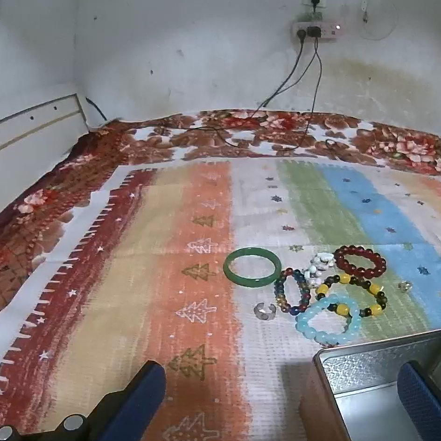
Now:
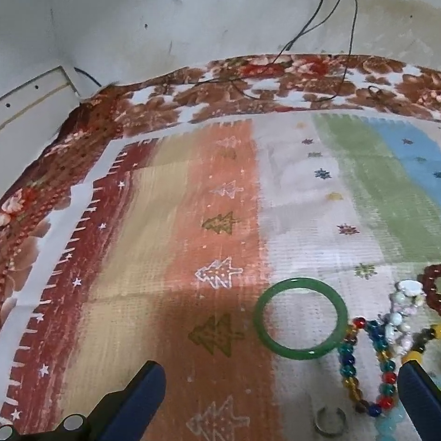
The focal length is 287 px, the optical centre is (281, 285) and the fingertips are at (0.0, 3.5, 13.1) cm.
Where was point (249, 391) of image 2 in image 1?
[217, 296]
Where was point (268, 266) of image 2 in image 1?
[234, 243]
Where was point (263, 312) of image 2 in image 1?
[229, 263]
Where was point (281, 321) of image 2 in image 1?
[239, 268]
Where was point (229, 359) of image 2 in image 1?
[206, 282]
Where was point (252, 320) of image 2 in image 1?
[222, 268]
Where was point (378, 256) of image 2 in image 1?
[306, 241]
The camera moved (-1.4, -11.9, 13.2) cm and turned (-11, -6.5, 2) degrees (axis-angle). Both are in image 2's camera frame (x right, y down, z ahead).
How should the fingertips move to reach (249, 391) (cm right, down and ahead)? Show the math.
Match in image 1: (217, 296)
Lens distortion: small
Without the rotation = (217, 296) rotated by (11, 6.5, -2) degrees = (250, 242)
Parallax in y = 242 − 391 = -149 px
Pixels from centre = 242 − 285 = -43 px
Depth = (focal length × move down − pixels from centre × move ahead) / parallax = (287 × (-11.9) − (-43) × 13.2) / (-149) = (-3415.3 − (-567.6)) / (-149) = -2847.7 / (-149) = 19.1 cm
Right of the camera ≈ -2.2 cm
Down from the camera ≈ 7.5 cm
Offset = (right, down, depth) − fingertips = (-2.2, 7.5, 19.1) − (0.0, 3.5, 13.1) = (-2.2, 4.0, 6.0) cm
Is that point where the fingertips would close? no
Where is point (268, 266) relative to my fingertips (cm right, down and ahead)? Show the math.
Match in image 1: (234, 243)
Lens distortion: small
Without the rotation = (234, 243) rotated by (11, 6.5, -2) degrees = (263, 186)
Parallax in y = 186 − 266 = -80 px
Pixels from centre = 186 − 285 = -99 px
Depth = (focal length × move down − pixels from centre × move ahead) / parallax = (287 × (-11.9) − (-99) × 13.2) / (-80) = (-3415.3 − (-1306.8)) / (-80) = -2108.5 / (-80) = 26.4 cm
Right of the camera = (x − centre x) × depth / focal length = (268 − 281) × 26.4 / 287 = -1.2 cm
Down from the camera = (y − centre y) × depth / focal length = (266 − 285) × 26.4 / 287 = -1.7 cm
Offset = (right, down, depth) − fingertips = (-1.2, -1.7, 26.4) − (0.0, 3.5, 13.1) = (-1.2, -5.2, 13.3) cm
Is that point where the fingertips would close? no
